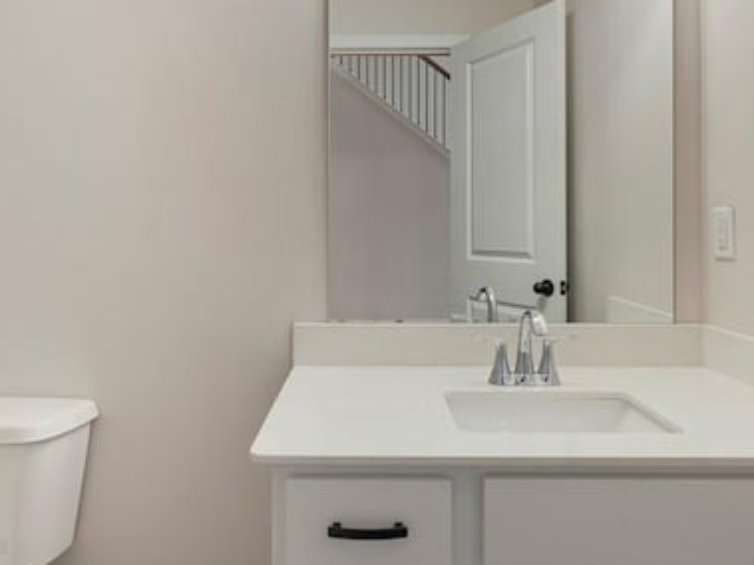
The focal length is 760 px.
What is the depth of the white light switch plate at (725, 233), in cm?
161.2
